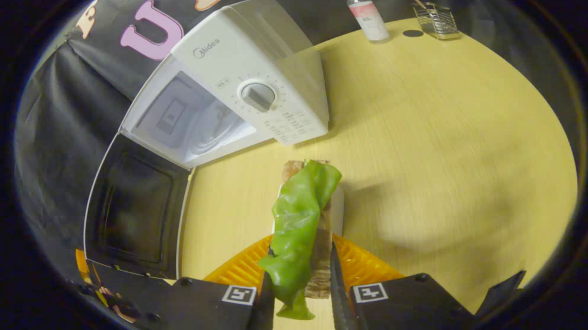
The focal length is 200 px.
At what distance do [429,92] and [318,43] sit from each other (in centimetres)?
41.1

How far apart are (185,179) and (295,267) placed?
469mm

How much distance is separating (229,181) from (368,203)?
0.929ft

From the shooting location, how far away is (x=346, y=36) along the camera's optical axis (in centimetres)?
41.3

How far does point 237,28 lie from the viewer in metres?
0.130

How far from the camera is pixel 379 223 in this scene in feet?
0.616

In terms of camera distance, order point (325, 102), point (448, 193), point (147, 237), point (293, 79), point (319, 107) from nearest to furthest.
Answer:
point (448, 193)
point (293, 79)
point (319, 107)
point (325, 102)
point (147, 237)

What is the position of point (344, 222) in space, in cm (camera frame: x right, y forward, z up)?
(6.0, 21.2, -7.9)

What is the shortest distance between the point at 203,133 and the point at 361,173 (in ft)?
1.330

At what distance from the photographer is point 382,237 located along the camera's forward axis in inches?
7.01

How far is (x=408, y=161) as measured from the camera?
0.199m

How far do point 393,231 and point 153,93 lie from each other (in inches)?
15.63

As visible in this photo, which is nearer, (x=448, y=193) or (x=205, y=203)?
(x=448, y=193)

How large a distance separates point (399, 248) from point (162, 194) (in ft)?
1.629

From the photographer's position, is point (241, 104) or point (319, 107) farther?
point (319, 107)

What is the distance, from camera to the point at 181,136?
1.540 ft

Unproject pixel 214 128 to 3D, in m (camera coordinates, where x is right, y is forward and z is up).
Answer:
(-0.197, 0.436, 0.101)

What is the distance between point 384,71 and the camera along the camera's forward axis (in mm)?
279

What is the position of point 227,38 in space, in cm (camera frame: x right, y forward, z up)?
(-6.7, 13.9, 13.9)

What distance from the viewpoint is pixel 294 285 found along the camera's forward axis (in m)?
0.084

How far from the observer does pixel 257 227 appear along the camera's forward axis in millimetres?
284

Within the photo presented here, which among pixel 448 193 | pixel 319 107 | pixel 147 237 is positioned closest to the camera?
pixel 448 193

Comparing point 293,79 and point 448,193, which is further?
point 293,79
